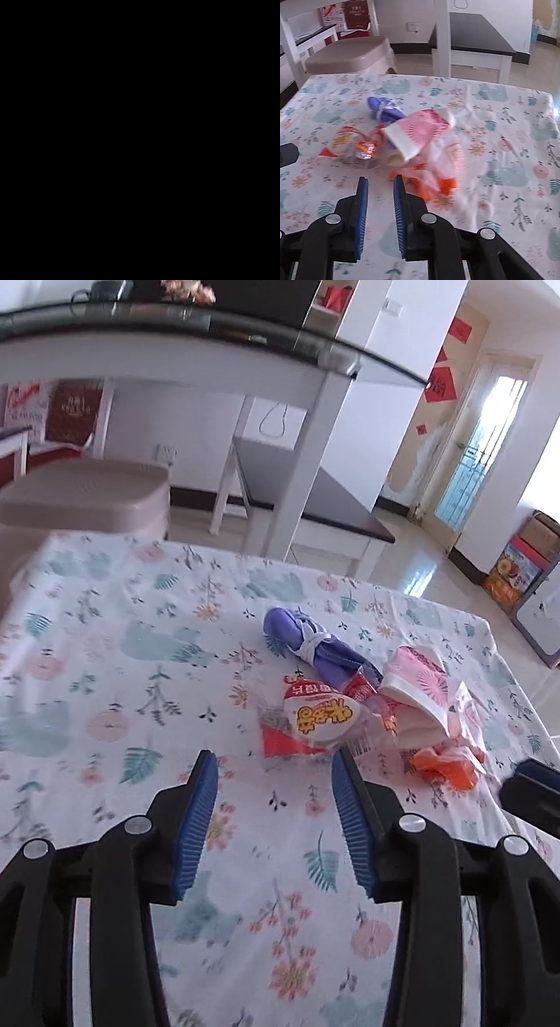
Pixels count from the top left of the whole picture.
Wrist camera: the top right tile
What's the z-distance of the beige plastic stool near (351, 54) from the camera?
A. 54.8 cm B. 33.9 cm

A

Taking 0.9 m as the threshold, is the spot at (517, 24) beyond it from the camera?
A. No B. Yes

B

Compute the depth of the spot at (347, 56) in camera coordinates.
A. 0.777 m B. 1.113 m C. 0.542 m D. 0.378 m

C

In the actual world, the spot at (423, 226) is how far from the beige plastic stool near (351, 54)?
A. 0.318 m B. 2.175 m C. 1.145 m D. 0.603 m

D

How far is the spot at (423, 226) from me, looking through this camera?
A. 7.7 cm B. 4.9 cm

A

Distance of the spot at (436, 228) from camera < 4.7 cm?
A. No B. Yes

A

